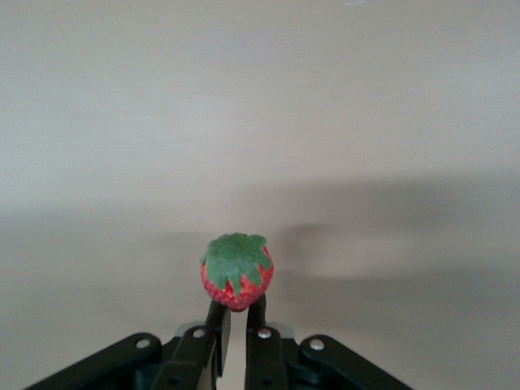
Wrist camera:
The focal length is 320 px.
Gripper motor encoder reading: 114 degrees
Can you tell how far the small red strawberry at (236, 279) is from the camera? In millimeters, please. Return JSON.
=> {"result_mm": 129}
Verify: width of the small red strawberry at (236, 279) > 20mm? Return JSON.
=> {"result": true}
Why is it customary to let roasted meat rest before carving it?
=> Resting helps the meat retain its juices when it is carved.
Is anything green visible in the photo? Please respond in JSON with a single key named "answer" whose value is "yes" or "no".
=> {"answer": "yes"}
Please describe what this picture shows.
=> A red strawberry with a green leafy cap appears at the tips of two black gripper fingers, against a plain pale surface with soft shadows.
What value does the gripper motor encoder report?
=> 114 degrees
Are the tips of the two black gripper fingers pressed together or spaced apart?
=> Spaced apart
